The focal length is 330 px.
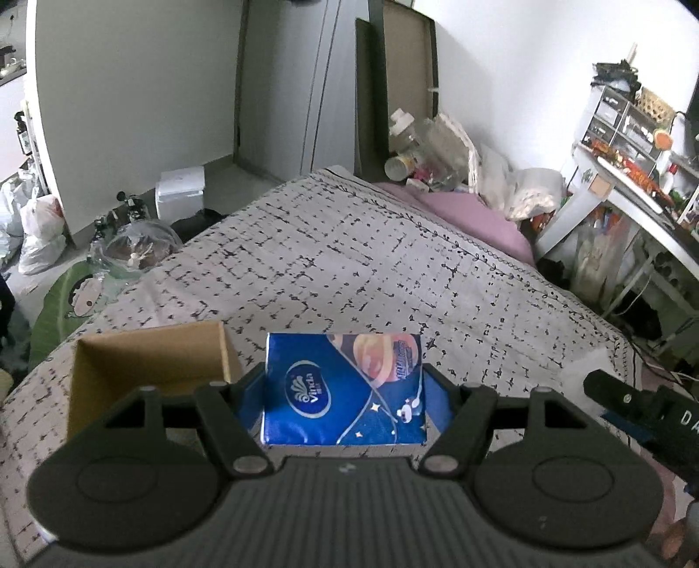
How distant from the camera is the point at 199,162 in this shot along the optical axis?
1.340 meters

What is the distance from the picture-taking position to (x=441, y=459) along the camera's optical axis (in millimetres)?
61

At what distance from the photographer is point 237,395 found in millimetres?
101

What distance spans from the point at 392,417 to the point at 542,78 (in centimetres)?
97.9

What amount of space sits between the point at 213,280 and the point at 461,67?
913 millimetres

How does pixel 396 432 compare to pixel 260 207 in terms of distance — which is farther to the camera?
pixel 260 207

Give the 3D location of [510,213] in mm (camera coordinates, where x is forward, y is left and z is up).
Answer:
(666, -380, 180)

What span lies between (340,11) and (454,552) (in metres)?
1.284

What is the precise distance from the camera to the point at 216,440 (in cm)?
6.6

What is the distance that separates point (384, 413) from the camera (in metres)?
0.125

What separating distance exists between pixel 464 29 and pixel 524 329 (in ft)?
2.856

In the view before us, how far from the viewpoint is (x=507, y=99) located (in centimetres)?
74.2

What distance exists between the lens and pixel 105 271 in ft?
2.838

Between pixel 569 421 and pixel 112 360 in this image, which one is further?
pixel 112 360

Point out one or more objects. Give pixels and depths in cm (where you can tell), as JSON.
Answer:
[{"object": "purple pillow", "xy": [472, 213], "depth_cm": 61.7}, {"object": "cluttered white desk", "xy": [633, 184]}, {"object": "white box", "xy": [178, 193], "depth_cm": 107.8}, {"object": "blue tissue pack", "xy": [344, 388], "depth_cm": 12.8}, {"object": "patterned bedspread", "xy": [349, 262], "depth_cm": 46.7}, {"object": "open cardboard box", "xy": [149, 372], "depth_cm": 27.7}]

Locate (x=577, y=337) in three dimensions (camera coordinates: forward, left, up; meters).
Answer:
(0.431, -0.379, -0.075)

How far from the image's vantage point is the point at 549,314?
1.473ft

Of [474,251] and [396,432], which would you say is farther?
[474,251]
